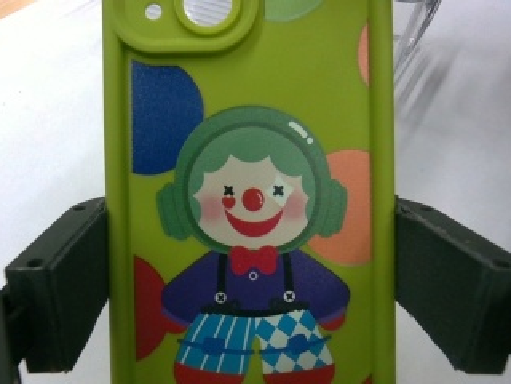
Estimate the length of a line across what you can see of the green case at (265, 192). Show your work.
Physical size ≈ 6.8 cm
Opposite edges: (107, 192), (393, 192)
Size in the image = 393 - 107 = 286 px
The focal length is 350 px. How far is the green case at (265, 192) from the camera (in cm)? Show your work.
Distance from the camera = focal length × physical size / size in the image = 350 × 6.8 / 286 = 8.3 cm
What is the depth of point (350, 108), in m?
0.082
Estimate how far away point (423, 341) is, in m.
0.150
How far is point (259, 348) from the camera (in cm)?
8.1
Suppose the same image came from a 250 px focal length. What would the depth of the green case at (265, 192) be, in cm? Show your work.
Distance from the camera = focal length × physical size / size in the image = 250 × 6.8 / 286 = 5.9 cm
